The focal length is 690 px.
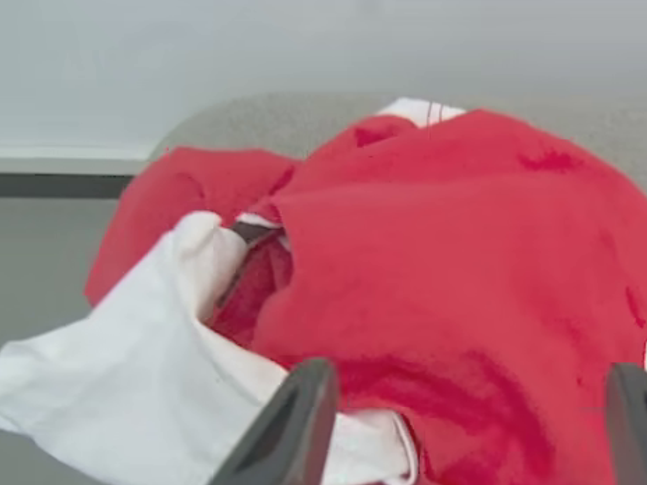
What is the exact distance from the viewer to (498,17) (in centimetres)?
58.6

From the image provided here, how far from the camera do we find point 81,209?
0.82m

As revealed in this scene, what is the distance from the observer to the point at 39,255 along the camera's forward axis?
0.79 metres

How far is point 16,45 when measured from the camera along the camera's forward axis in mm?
679

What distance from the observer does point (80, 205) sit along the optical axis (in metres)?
0.83

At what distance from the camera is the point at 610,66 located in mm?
604

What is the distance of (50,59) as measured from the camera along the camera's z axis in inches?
26.99

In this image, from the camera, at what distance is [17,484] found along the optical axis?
2.075ft

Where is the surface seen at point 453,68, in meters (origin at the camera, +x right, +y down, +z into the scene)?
(0.117, -0.157, 0.633)

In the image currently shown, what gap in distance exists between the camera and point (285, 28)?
0.63 meters

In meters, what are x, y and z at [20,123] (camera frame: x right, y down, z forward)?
(-0.286, -0.110, 0.753)

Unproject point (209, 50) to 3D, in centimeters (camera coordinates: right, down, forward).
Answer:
(-9.5, -16.4, 65.6)
